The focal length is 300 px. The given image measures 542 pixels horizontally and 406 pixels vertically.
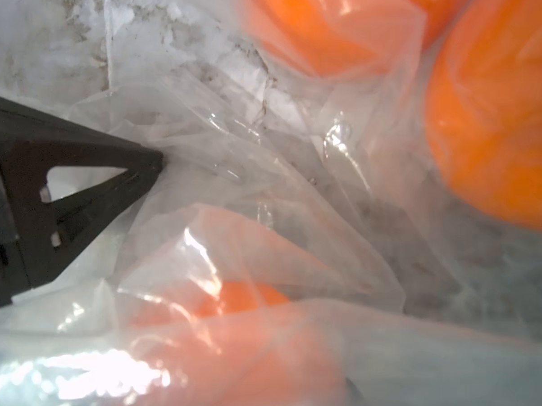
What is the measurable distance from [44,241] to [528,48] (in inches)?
5.93

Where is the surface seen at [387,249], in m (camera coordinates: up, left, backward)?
(-0.019, -0.048, -0.139)

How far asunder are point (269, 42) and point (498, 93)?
11.0 cm

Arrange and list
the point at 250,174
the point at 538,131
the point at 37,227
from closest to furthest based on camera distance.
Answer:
the point at 538,131 → the point at 37,227 → the point at 250,174

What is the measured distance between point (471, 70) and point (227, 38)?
0.12m

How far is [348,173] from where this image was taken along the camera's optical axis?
0.14 meters

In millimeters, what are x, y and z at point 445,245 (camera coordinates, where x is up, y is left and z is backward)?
(-17, -69, -136)

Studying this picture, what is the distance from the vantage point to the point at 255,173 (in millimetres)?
155

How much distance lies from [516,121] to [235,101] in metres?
0.12

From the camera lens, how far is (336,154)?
0.15 m

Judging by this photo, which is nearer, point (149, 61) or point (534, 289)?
point (534, 289)

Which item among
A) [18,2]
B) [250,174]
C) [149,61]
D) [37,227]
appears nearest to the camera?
[37,227]

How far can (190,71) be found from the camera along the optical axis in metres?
0.17

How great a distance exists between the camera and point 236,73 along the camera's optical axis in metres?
0.17

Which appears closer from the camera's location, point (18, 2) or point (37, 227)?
point (37, 227)

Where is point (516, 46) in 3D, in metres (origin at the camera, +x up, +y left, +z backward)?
(0.032, -0.053, -0.080)

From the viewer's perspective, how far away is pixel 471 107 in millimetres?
87

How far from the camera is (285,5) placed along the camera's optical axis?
0.11m

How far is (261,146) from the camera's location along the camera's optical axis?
0.16 m

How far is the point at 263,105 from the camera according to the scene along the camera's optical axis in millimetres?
159

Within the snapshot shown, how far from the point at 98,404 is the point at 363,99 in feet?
0.48

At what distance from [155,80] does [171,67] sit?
0.49 inches

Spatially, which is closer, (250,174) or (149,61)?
(250,174)
